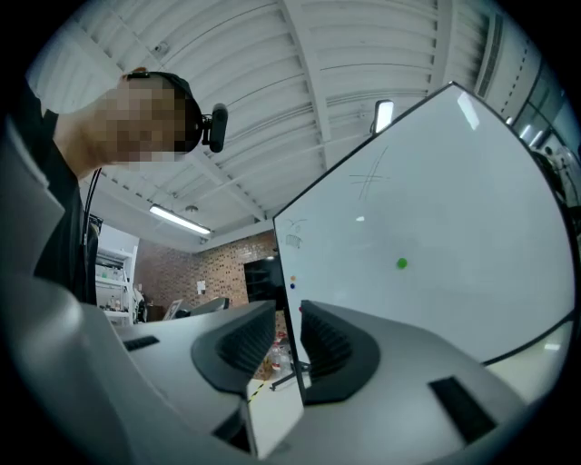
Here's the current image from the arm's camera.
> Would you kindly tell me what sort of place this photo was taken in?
It appears to be an indoor workspace with a white beamed ceiling and a brick wall.
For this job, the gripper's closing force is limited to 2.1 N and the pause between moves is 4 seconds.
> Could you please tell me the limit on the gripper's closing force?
The gripper's closing force is limited to 2.1 N.
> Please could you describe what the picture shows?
A fisheye view past two dark gripper fingers shows a tilted whiteboard with a round green item and some faint marks on it, while a person wearing a head-mounted device leans in at the left.
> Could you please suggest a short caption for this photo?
A gripper's view of a large whiteboard, with a person wearing head-mounted gear nearby.
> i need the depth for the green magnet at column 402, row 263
I'd say 1.2ft.
